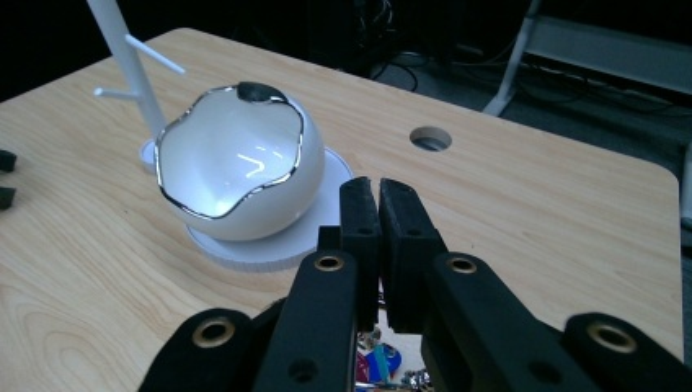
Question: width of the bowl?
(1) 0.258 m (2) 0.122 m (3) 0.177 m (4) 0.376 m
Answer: (2) 0.122 m

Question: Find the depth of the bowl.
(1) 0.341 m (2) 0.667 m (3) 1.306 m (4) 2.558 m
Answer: (1) 0.341 m

